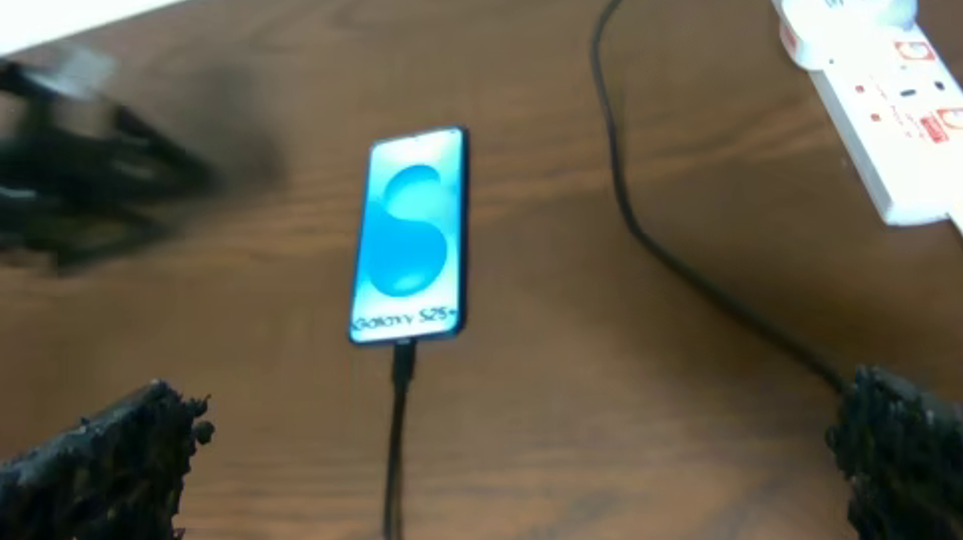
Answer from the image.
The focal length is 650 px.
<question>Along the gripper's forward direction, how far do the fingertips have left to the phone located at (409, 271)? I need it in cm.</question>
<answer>29.2</answer>
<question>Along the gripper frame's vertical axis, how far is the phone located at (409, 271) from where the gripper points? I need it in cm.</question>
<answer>14.2 down</answer>
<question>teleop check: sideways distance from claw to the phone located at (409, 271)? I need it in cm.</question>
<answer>5.9 left</answer>
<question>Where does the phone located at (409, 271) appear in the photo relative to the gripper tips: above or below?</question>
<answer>above</answer>
